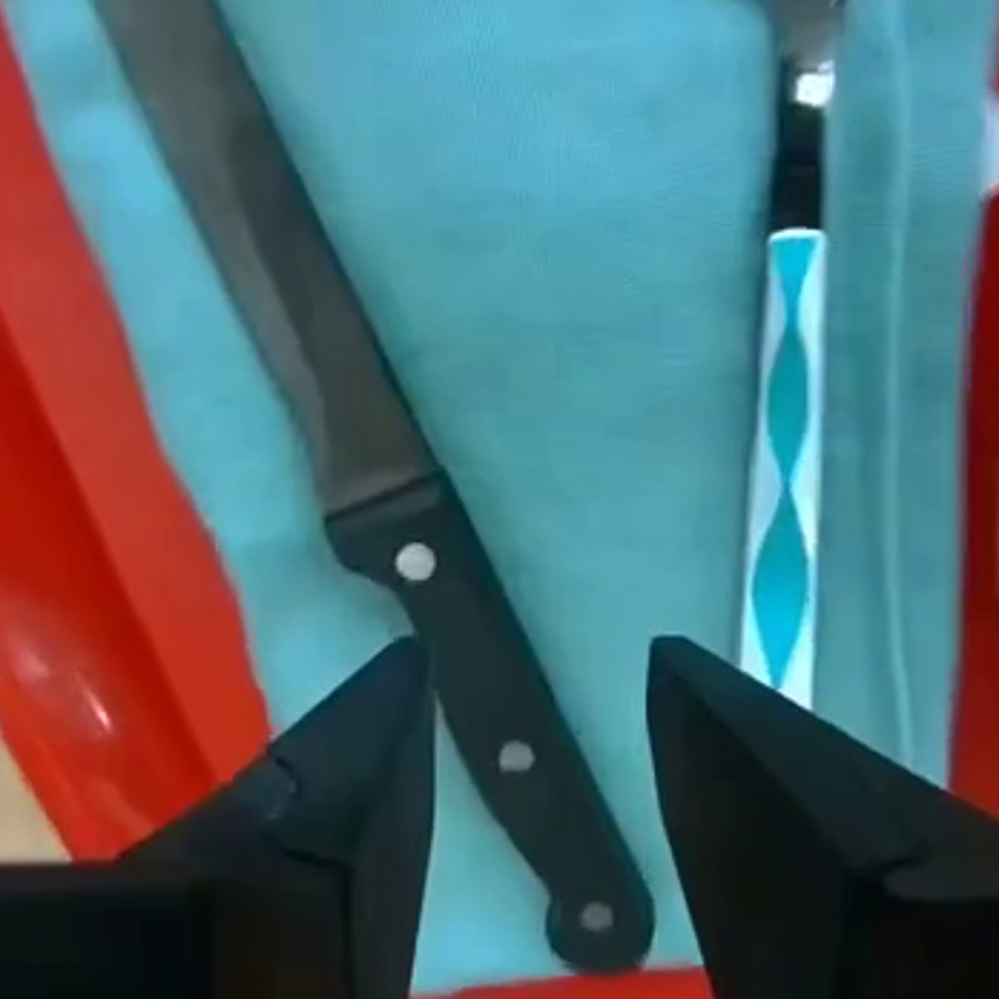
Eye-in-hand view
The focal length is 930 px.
- alignment offset from the tool axis to the knife @ (394, 518) (cm): 2.2 left and 0.6 up
- the knife @ (394, 518) distance along gripper axis (cm): 4.4
